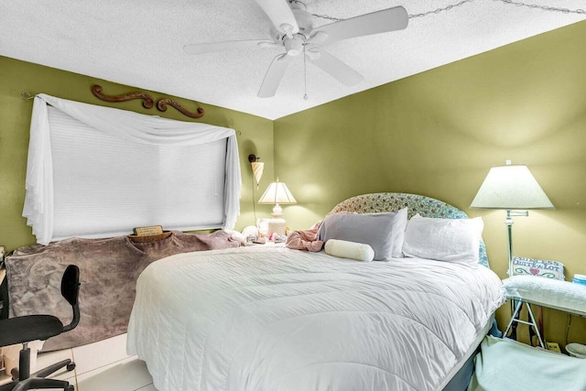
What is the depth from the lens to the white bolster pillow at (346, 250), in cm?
227.3
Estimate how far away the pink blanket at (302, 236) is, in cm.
274.0
